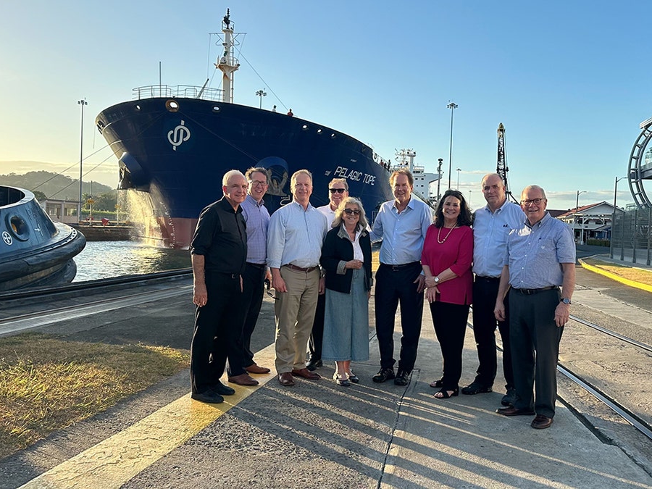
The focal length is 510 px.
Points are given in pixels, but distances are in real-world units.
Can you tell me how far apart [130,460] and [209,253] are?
1.50m

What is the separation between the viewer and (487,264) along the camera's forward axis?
385 cm

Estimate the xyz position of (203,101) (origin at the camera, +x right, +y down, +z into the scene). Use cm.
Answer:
(-510, -599, 2174)

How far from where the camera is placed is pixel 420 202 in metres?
4.15

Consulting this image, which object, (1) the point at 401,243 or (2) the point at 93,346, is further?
(2) the point at 93,346

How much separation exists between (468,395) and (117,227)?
4686cm

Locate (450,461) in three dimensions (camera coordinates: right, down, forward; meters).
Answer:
(0.68, 1.19, 2.77)

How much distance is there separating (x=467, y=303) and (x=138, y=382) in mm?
2590

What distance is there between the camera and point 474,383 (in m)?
4.05

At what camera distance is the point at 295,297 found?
4.21 m

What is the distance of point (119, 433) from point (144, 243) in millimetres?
26389

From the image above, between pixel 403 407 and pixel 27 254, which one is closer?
pixel 403 407

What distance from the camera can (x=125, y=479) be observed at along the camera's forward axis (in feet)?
8.33

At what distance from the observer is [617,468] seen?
2659mm

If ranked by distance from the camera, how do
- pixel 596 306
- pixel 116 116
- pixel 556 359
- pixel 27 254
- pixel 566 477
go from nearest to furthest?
pixel 566 477
pixel 556 359
pixel 596 306
pixel 27 254
pixel 116 116

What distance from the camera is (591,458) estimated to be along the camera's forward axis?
2.79 m

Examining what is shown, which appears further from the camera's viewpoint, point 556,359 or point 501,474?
point 556,359

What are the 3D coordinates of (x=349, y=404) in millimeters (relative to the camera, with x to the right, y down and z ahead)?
(174, 1165, 3715)

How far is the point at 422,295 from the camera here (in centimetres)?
415

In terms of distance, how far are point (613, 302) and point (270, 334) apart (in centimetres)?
735

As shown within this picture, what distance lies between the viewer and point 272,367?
15.5 ft

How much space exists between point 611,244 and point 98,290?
24.5m

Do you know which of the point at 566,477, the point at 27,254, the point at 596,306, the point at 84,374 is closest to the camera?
the point at 566,477
